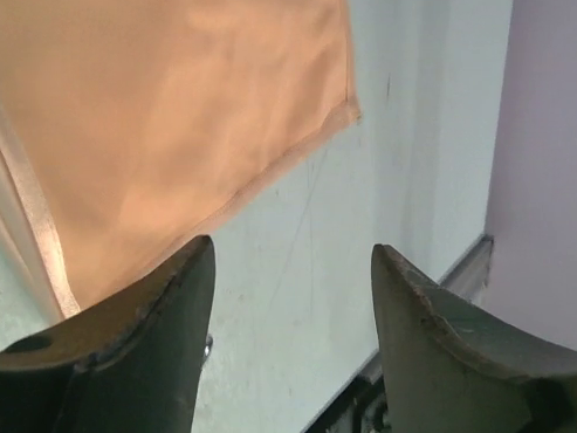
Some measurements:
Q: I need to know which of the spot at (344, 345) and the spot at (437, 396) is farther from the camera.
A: spot at (344, 345)
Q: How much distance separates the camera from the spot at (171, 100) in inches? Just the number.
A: 9.1
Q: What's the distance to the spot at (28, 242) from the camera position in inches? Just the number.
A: 7.2
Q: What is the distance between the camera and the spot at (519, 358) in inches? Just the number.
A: 2.6
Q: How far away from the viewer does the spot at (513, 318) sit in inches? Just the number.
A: 32.1
